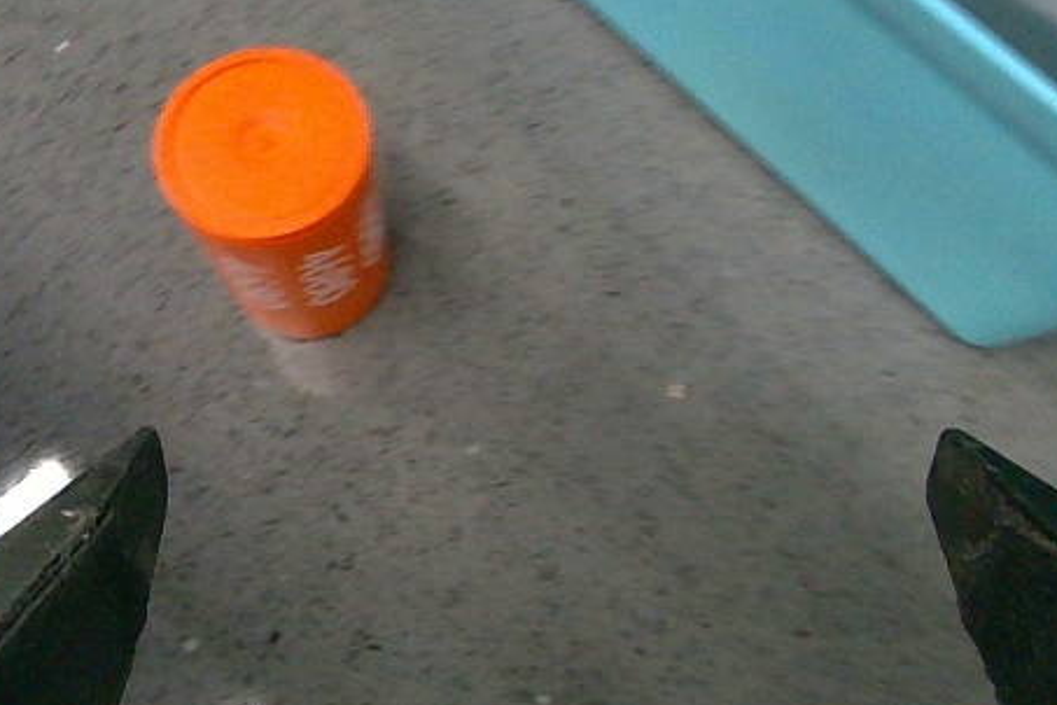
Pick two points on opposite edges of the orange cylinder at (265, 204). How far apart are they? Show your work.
Actual span ≈ 4.3 cm
Edges: (203, 247), (372, 131)
Span in pixels = √((372 − 203)² + (247 − 131)²) = 205 px
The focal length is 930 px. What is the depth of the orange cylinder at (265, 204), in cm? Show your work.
Distance from the camera = focal length × actual span ÷ span in pixels = 930 × 4.3 ÷ 205 = 19.5 cm
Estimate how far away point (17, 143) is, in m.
0.284
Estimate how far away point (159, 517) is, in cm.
9.9
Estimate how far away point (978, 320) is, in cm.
25.3
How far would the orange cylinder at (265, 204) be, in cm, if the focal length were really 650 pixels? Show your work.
Distance from the camera = focal length × actual span ÷ span in pixels = 650 × 4.3 ÷ 205 = 13.6 cm
